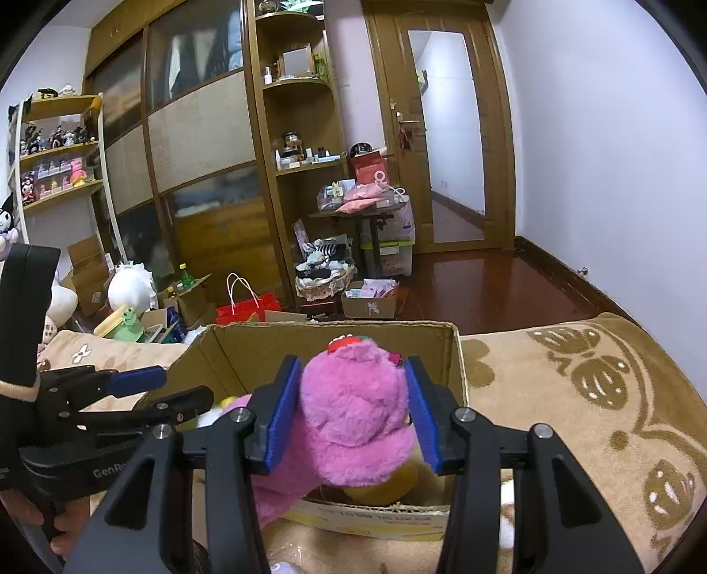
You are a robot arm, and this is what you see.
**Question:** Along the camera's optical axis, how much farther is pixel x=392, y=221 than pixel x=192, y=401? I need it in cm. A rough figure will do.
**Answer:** 121 cm

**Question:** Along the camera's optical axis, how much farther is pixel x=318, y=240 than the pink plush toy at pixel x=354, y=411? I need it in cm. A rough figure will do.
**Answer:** 126 cm

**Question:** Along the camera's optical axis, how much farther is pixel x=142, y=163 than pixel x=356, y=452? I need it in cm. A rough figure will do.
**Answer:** 97 cm

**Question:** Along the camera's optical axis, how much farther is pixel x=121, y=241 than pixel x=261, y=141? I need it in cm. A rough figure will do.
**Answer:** 22 cm

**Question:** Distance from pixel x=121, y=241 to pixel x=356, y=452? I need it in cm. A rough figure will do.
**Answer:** 192 cm

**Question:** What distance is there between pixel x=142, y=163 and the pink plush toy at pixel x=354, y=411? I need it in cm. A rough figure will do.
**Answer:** 172 cm

